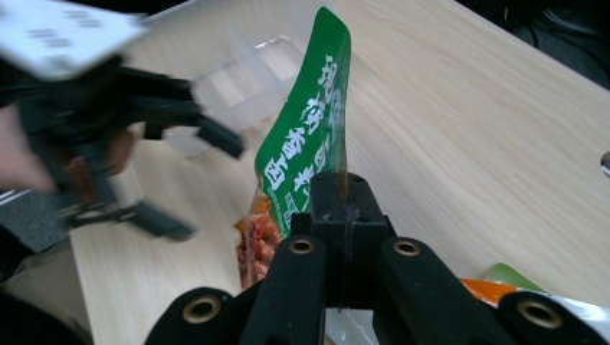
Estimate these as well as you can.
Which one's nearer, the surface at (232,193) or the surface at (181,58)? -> the surface at (232,193)
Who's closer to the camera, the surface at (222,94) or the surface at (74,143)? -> the surface at (74,143)
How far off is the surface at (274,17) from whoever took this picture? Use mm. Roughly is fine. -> 434 millimetres
